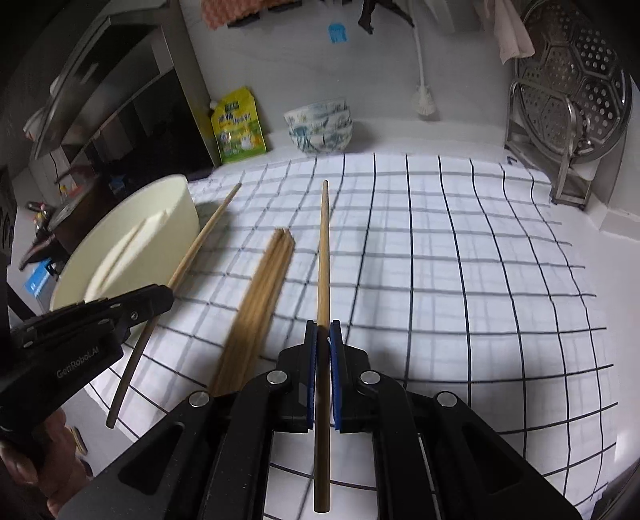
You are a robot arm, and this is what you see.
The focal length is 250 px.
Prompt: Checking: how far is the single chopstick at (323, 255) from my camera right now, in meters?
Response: Roughly 0.163 m.

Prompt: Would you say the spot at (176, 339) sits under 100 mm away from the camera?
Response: No.

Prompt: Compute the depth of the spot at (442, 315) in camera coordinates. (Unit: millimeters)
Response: Roughly 177 mm.

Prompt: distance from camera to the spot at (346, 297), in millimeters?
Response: Roughly 209 mm.

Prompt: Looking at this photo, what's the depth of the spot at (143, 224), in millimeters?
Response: Roughly 367 mm.

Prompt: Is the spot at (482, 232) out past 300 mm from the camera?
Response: No.

